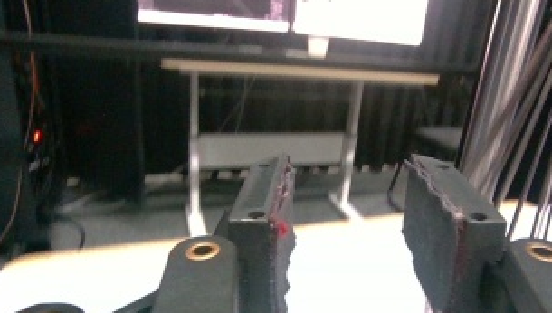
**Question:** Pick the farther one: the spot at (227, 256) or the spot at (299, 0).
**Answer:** spot at (299, 0)

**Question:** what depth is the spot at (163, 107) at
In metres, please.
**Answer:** 1.91

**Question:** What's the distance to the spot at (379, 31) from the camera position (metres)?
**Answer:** 1.69

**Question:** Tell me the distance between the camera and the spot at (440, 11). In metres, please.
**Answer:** 2.22

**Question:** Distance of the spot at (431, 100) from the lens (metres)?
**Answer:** 2.12

